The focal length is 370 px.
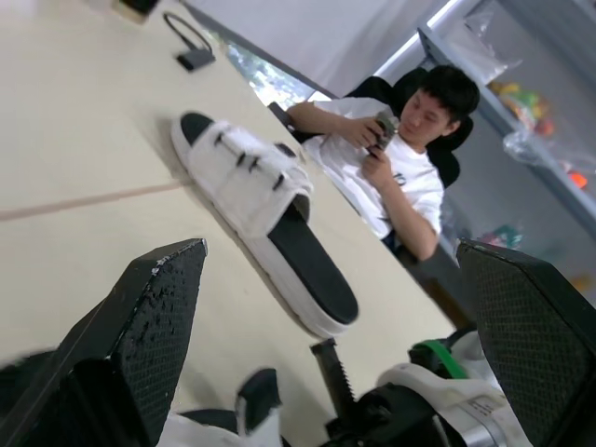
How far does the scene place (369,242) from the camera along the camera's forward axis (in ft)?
1.938

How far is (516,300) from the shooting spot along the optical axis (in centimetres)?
7.5

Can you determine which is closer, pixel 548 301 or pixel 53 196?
pixel 548 301

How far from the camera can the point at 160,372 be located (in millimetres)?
72

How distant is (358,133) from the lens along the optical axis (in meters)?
0.953

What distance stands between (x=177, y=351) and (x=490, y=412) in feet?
0.413

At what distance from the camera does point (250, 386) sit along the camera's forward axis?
0.457 ft

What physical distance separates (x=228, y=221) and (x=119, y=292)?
25.7cm

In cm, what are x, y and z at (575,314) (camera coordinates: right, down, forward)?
(4.9, 1.6, 6.4)

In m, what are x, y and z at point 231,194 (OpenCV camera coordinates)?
(-0.058, -0.025, 0.317)

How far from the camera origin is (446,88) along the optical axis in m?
0.978

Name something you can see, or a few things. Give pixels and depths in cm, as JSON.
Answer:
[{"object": "seated person", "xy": [405, 162], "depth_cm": 114.4}]

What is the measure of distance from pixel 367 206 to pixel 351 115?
309mm

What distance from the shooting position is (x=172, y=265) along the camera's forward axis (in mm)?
79

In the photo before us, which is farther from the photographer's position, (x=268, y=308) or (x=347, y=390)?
(x=268, y=308)

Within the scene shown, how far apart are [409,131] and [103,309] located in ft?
3.620

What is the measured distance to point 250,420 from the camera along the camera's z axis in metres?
0.139

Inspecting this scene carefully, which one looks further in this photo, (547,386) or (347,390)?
(347,390)
